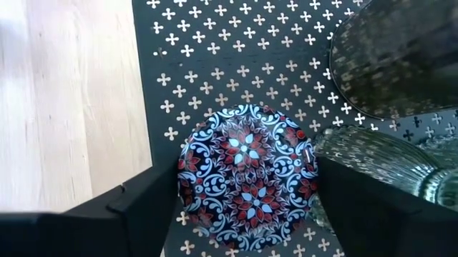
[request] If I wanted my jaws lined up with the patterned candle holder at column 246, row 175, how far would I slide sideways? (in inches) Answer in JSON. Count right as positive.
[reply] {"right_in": -0.1}
